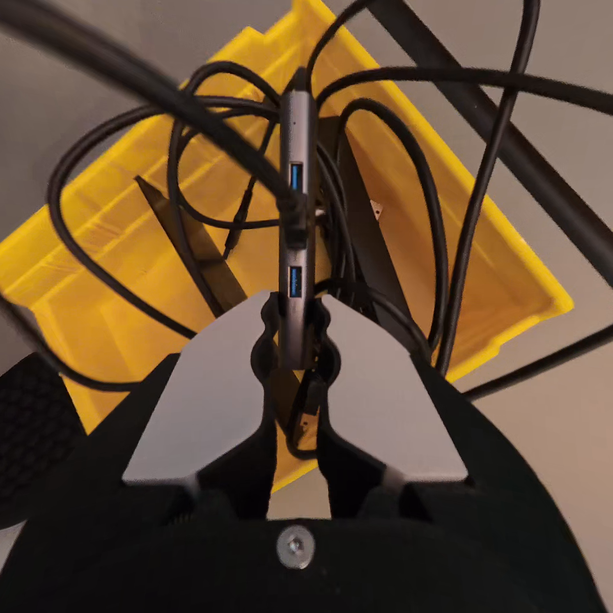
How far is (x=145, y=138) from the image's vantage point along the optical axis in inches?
7.90

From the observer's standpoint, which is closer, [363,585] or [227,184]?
[363,585]

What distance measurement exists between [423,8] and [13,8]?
323 millimetres

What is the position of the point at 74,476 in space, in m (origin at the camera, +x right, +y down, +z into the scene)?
(-0.045, 0.033, 0.062)

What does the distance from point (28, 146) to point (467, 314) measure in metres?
0.46

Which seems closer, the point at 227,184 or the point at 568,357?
the point at 568,357

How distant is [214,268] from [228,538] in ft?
0.67

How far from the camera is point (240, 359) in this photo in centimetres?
9.3

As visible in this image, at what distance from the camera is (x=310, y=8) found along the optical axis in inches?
7.15

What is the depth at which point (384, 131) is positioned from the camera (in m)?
0.19

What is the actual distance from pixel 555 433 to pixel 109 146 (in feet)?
1.47

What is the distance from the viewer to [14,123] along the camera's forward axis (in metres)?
0.36

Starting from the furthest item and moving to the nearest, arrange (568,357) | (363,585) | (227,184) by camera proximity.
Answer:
(227,184)
(568,357)
(363,585)

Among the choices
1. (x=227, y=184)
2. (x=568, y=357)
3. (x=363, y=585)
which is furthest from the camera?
(x=227, y=184)

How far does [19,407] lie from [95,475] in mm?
333

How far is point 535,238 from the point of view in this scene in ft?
0.77

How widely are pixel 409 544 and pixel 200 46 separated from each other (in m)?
0.40

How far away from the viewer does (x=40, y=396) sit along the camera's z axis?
0.29 meters

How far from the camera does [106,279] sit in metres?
0.15

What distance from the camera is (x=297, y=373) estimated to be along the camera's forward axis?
0.23 m

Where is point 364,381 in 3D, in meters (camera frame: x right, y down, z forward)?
(0.015, 0.020, 0.086)

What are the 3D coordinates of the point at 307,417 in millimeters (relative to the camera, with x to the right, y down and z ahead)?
(1, 65, 191)

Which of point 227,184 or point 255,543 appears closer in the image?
point 255,543
